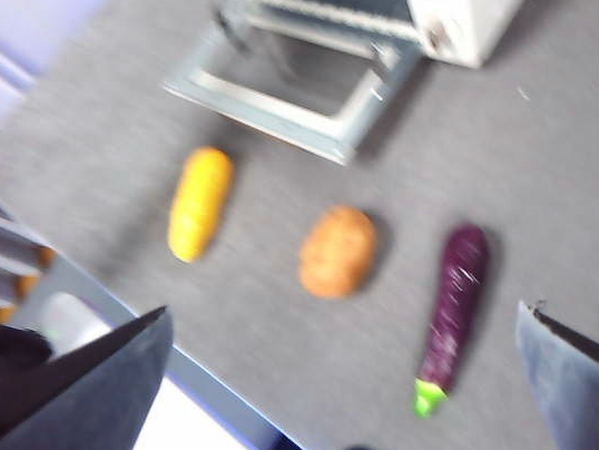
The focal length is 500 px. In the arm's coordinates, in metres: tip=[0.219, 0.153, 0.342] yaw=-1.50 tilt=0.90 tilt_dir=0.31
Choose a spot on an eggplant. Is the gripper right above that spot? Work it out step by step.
Eggplant: pixel (454, 301)
Going straight down, the gripper lands at: (462, 438)
Error right in the picture ≈ 0.007 m
Error up in the picture ≈ 0.102 m
Picture right, in the arm's axes = (cos(yaw), sin(yaw)) = (cos(-1.50), sin(-1.50)) = (0.071, -0.997)
Picture up, in the arm's axes = (-sin(yaw), cos(yaw)) = (0.997, 0.071)
Move = error right * picture right + error up * picture up = 0.007 * (0.071, -0.997) + 0.102 * (0.997, 0.071) = (0.102, 0.000) m
New position = tip + move = (0.219, 0.153) + (0.102, 0.000) = (0.321, 0.153) m
Length of the move = sqrt(0.102^2 + 0.000^2) = 0.102 m
Lined up (within 0.02 m)? 0.102 >= 0.02, so no
